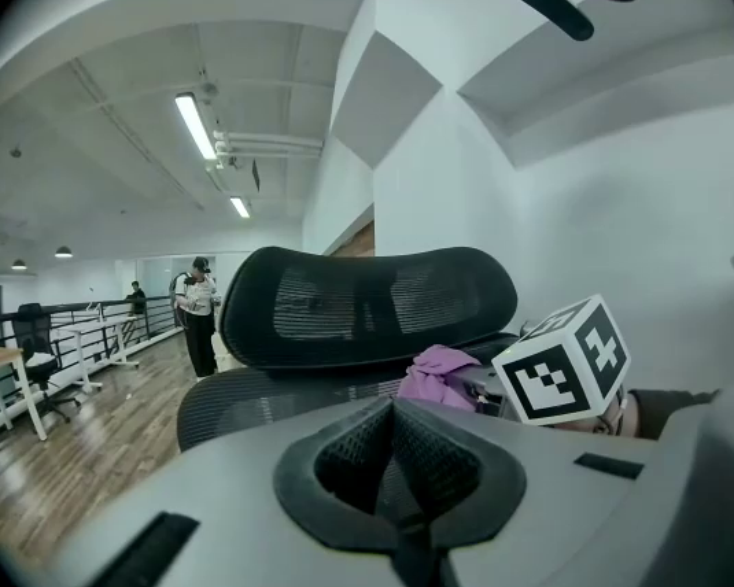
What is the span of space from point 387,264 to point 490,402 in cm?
22.4

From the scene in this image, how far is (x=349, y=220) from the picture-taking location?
125.3 cm

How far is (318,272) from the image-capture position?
10.19 inches

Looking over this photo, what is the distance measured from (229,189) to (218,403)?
13.716ft

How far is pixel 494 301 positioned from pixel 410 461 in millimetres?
259

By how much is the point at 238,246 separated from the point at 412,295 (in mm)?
5412

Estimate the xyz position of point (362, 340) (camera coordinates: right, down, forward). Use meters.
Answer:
(-0.006, 0.059, 0.252)

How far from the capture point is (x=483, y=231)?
1.130 feet

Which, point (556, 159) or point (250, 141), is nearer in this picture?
point (556, 159)

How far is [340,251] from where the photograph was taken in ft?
6.542

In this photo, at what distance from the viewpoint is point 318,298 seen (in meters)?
0.244

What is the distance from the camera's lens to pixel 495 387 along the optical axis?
0.157 meters

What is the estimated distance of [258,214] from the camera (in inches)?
182.77

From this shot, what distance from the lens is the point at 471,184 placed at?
33.4 cm

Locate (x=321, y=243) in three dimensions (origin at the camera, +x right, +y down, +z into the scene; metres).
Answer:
(-0.511, -0.561, 2.278)

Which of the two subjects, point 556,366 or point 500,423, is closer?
point 500,423

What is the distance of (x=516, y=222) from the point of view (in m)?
0.376

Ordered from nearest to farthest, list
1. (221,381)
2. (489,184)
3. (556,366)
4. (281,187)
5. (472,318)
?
(556,366) < (221,381) < (472,318) < (489,184) < (281,187)

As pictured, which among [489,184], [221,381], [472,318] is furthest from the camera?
[489,184]

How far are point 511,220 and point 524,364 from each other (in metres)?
0.381

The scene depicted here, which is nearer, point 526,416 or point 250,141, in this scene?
point 526,416

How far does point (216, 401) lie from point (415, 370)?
0.243m

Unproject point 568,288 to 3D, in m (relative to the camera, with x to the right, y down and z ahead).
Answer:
(0.396, -0.012, 0.299)
